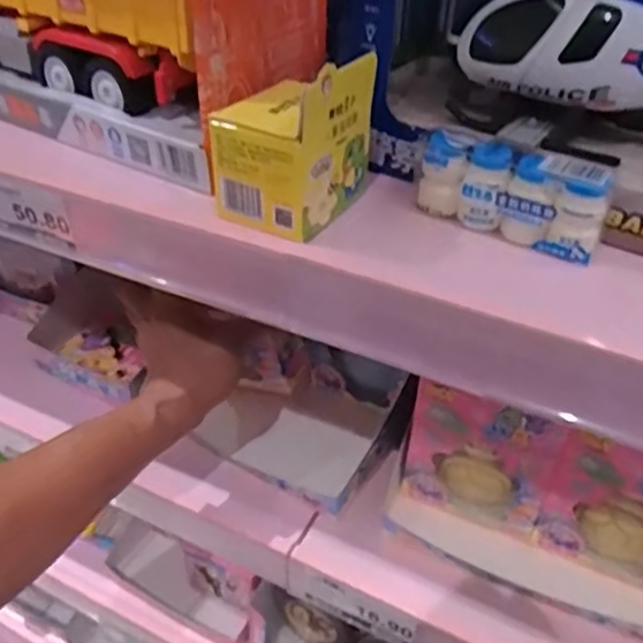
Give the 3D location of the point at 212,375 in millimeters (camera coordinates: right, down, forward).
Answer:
(-80, 40, 505)

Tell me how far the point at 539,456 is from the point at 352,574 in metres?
0.17

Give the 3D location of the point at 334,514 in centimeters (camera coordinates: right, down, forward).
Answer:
(1.1, 15.9, 56.4)

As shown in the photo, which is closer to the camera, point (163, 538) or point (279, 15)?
point (279, 15)

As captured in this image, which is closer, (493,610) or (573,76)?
(573,76)

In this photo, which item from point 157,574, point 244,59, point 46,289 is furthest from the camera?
point 157,574

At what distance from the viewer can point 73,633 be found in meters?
1.05

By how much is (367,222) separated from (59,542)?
0.28 metres

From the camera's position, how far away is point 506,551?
1.811 ft

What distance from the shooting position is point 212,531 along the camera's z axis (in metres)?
0.56

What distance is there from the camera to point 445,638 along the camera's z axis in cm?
50.1

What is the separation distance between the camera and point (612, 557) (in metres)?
0.52

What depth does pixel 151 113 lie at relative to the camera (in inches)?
17.46

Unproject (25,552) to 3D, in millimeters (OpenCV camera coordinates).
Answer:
(-179, 140, 414)

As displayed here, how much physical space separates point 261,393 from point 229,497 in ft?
0.32

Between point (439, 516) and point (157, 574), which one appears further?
point (157, 574)

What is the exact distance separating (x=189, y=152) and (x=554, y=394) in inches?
9.93

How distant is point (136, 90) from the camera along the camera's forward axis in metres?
0.43

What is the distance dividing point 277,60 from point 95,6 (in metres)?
0.12

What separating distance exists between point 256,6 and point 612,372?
0.28 metres

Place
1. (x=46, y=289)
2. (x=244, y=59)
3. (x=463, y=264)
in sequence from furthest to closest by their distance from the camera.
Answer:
(x=46, y=289)
(x=244, y=59)
(x=463, y=264)

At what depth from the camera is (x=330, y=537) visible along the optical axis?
0.56 metres

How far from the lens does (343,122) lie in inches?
14.56
